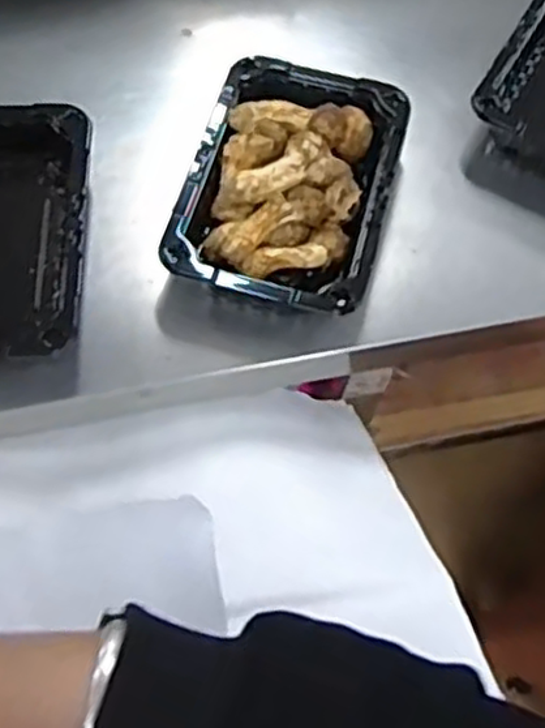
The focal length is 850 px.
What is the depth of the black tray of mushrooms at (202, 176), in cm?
55.6
